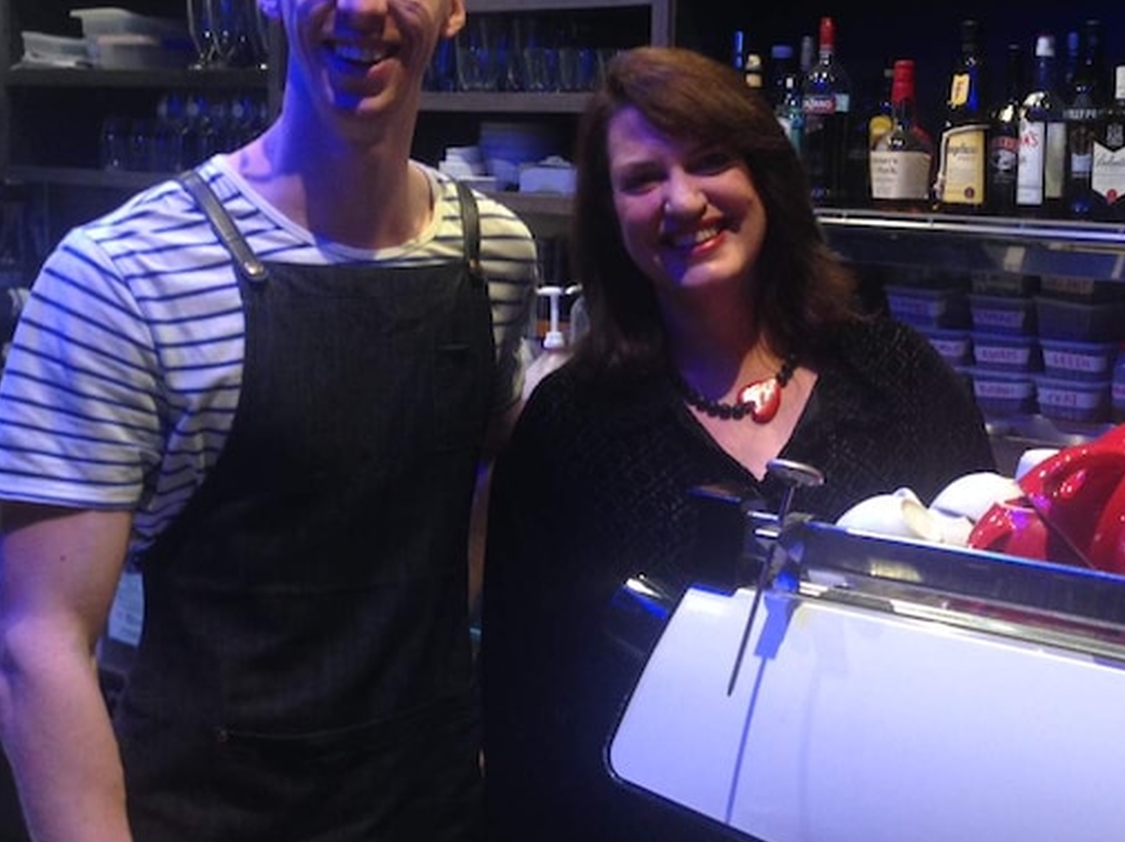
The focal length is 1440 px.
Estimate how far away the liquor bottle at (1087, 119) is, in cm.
218.0
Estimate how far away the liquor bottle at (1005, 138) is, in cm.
224.6
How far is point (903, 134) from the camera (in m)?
2.302
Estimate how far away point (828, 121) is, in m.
2.451
